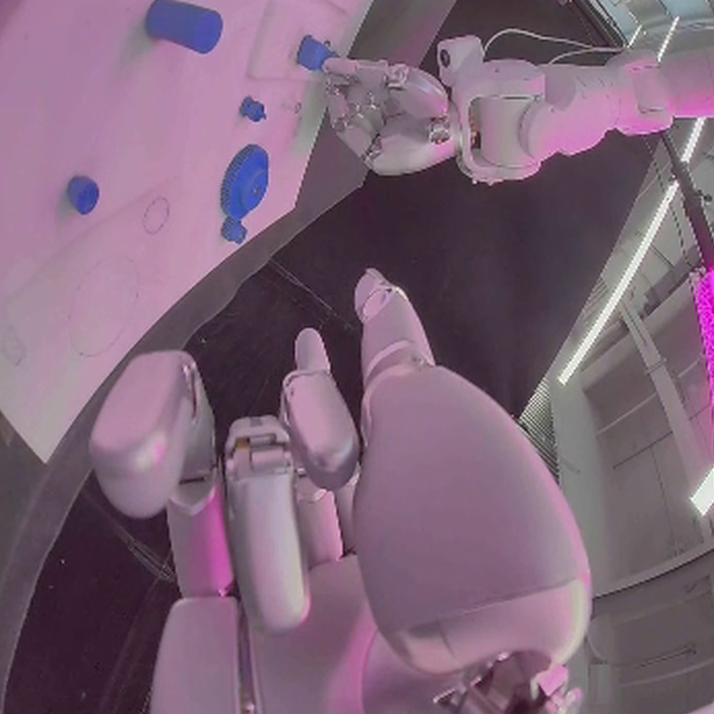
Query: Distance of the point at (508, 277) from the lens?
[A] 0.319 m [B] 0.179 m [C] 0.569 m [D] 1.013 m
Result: [D] 1.013 m
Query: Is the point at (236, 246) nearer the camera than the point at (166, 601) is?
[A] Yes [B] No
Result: [A] Yes
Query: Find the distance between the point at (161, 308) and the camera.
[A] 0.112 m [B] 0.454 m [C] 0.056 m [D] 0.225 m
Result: [D] 0.225 m
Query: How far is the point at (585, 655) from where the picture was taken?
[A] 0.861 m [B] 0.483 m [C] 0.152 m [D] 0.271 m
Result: [A] 0.861 m
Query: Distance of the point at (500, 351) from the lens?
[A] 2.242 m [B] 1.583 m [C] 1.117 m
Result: [C] 1.117 m
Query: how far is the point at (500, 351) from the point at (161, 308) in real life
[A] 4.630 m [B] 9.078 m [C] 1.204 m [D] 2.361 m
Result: [C] 1.204 m
